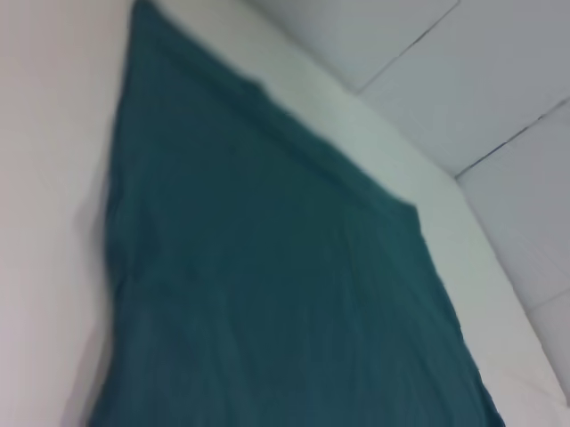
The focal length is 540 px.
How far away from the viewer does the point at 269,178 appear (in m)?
0.563

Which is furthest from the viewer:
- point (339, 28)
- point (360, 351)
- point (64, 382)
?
point (339, 28)

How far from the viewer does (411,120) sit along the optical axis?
1.145 meters

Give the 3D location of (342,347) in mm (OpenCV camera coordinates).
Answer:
(55, 113, 471)

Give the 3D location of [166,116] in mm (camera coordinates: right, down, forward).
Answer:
(-100, -91, 489)

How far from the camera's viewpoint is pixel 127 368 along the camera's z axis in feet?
0.963

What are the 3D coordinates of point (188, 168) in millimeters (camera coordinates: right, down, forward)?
(-77, -41, 461)

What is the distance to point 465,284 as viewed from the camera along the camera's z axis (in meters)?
0.860

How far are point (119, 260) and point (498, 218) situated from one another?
101.8 cm

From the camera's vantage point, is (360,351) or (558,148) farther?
(558,148)

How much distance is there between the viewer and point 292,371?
40.1 cm

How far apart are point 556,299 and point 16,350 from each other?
1002 millimetres

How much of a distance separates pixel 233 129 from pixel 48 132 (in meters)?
0.233

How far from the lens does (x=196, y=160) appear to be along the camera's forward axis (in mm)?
479

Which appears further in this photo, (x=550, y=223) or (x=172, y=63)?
(x=550, y=223)

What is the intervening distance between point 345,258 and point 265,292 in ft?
0.555

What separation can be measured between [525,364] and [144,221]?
711 mm

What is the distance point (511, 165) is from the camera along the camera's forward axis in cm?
120.7

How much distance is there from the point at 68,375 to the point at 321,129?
583mm

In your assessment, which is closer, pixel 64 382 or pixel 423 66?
pixel 64 382

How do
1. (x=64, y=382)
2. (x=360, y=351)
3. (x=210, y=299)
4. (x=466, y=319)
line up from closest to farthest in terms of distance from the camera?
1. (x=64, y=382)
2. (x=210, y=299)
3. (x=360, y=351)
4. (x=466, y=319)

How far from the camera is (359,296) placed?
0.554 m

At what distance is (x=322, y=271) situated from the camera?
527 millimetres
